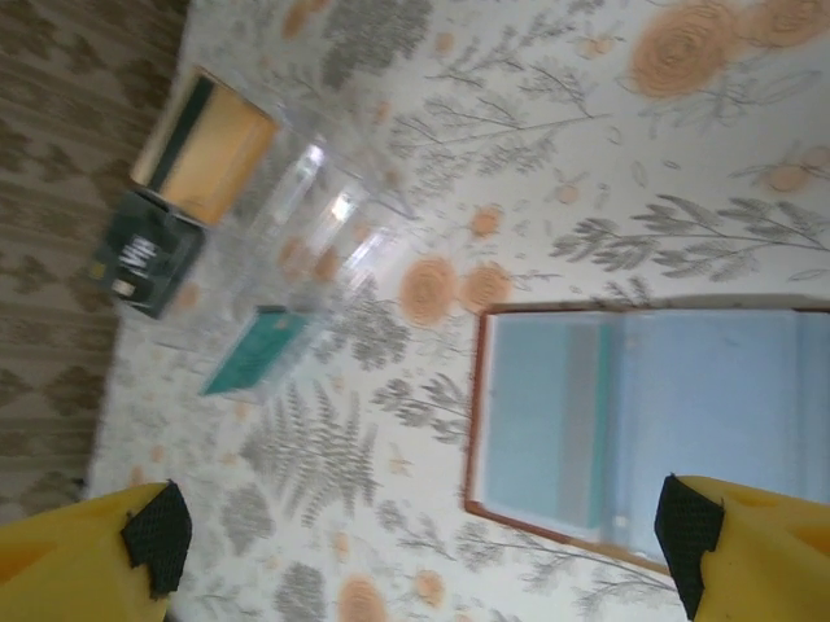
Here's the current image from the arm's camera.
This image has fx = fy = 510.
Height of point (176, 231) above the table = 9.2 centimeters
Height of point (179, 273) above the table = 7.9 centimeters
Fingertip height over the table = 14.8 centimeters
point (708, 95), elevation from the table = 0.0 centimeters
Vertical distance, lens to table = 22.3 centimeters
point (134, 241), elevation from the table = 10.8 centimeters
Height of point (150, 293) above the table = 8.7 centimeters
